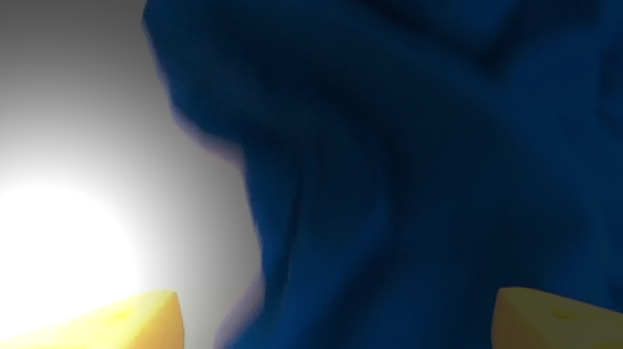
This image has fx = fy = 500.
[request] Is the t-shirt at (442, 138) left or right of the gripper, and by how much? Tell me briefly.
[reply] Best guess: 1.2 inches right.
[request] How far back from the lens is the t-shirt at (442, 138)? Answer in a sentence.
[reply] The camera is 5.7 inches from the t-shirt at (442, 138).
